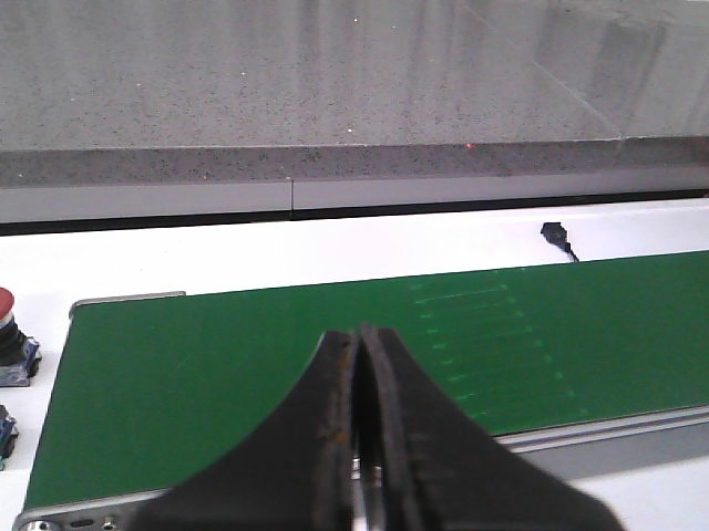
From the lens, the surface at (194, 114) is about 57.9 cm away.
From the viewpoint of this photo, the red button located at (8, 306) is 38.1 cm away.
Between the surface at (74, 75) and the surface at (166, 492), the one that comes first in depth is the surface at (166, 492).
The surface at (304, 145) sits 54.6 cm from the camera.
